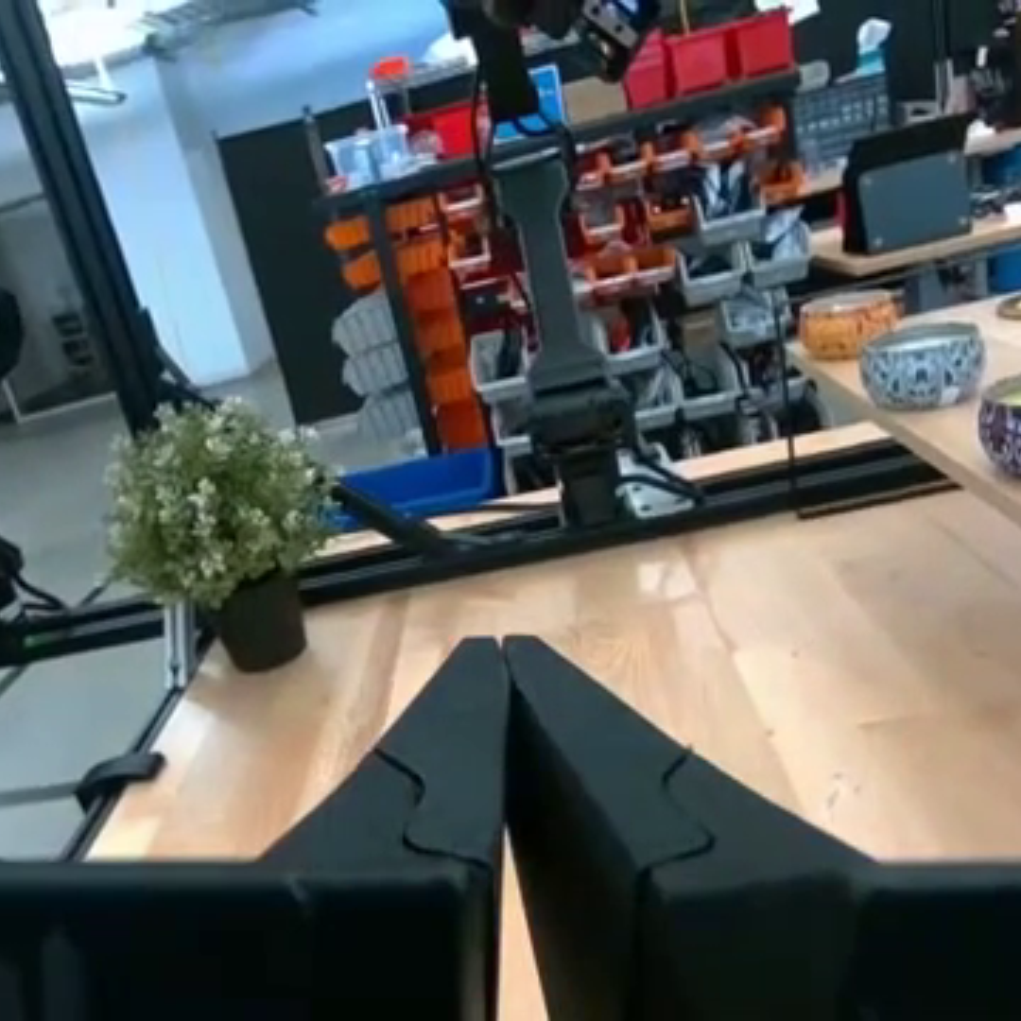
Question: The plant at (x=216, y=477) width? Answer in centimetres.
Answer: Around 15.8cm across.

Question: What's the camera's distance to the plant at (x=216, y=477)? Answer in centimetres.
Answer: 66.8cm.

